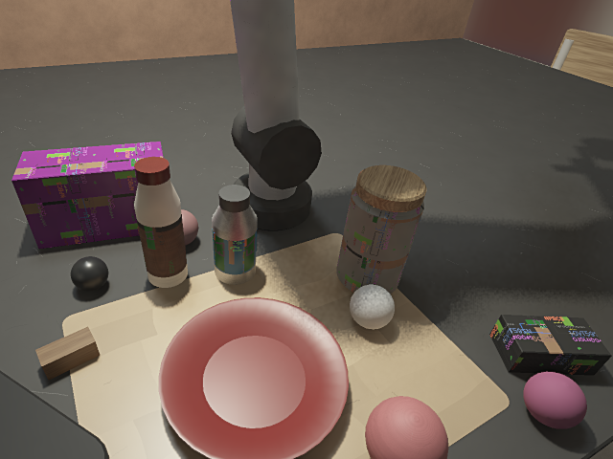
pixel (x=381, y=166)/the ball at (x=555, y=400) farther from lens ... pixel (x=381, y=166)
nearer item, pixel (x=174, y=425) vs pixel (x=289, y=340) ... pixel (x=174, y=425)
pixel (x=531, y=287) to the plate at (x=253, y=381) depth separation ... 140 mm
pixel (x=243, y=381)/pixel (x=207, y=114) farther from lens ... pixel (x=207, y=114)
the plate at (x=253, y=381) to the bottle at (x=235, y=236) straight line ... 135 mm
